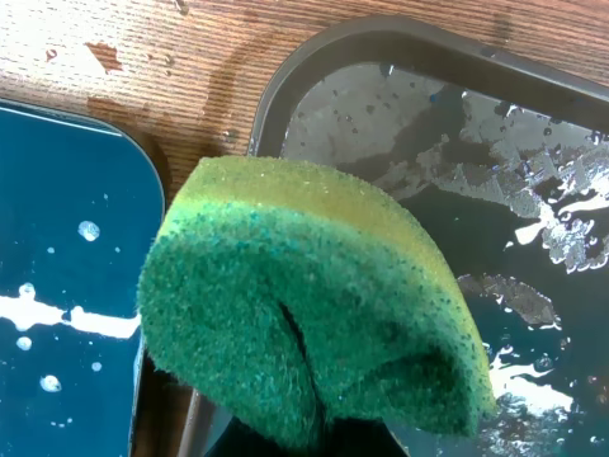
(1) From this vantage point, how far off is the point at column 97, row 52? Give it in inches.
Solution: ~6.0 in
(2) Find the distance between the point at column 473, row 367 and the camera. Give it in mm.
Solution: ~70 mm
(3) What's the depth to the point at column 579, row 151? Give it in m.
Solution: ~0.176 m
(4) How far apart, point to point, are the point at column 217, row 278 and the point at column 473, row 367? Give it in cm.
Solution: ~4.6 cm
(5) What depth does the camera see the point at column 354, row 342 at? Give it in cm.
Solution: ~6.7 cm
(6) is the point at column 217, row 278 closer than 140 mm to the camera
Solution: Yep
